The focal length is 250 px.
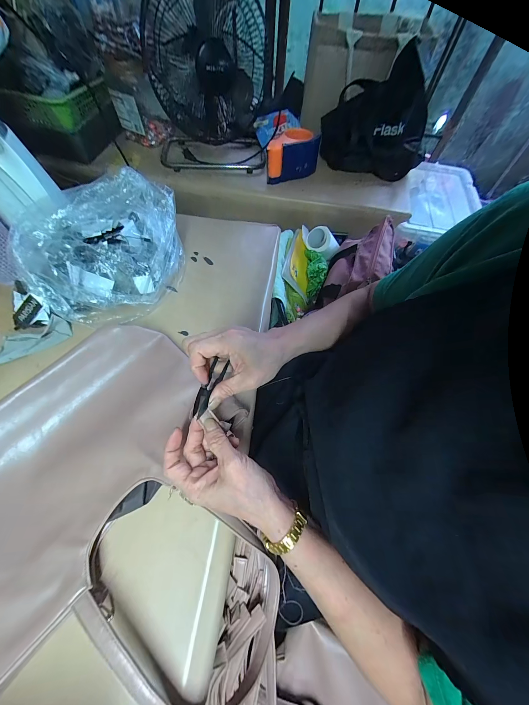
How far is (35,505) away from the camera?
321mm

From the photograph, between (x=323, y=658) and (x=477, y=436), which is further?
(x=323, y=658)

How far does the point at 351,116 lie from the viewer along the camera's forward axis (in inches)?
27.82

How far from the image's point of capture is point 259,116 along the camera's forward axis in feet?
2.30

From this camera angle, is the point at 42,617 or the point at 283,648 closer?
the point at 42,617

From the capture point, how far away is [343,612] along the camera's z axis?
9.33 inches

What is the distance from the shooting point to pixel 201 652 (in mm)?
292

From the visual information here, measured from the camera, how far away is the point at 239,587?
0.36m

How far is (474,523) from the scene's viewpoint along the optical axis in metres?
0.16

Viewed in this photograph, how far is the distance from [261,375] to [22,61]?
94.3cm

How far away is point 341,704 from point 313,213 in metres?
1.00

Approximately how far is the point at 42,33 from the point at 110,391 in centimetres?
89.5

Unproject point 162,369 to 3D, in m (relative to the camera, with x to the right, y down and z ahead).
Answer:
(-0.164, 0.027, 0.404)

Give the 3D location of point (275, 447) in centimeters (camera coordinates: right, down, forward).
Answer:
(1.9, 16.2, 43.3)

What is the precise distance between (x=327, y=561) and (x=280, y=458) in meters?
0.17

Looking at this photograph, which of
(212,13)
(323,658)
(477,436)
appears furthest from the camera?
(212,13)

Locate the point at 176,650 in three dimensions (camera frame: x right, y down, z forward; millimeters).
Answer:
(-98, 332, 282)

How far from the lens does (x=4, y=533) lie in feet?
1.00

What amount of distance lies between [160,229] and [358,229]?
1.685 ft

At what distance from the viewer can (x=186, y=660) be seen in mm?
280

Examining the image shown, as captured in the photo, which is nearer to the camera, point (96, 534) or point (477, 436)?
point (477, 436)

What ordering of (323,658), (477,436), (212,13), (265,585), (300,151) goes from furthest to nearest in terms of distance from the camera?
(300,151), (212,13), (323,658), (265,585), (477,436)

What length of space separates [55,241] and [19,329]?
0.18 meters
